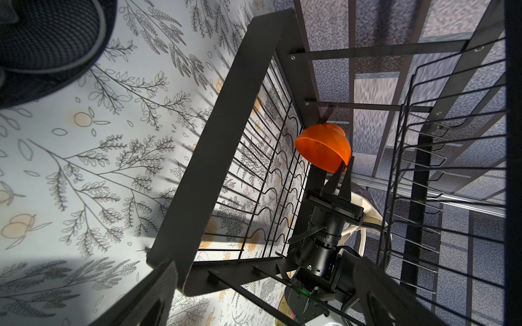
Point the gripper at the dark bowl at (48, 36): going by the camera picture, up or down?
up
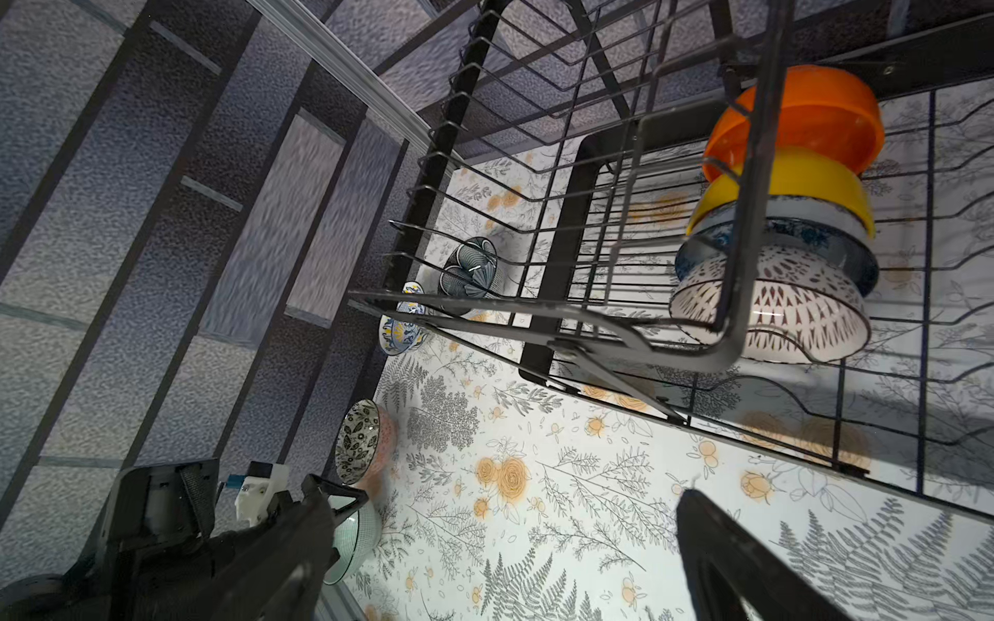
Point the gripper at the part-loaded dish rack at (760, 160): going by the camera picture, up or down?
up
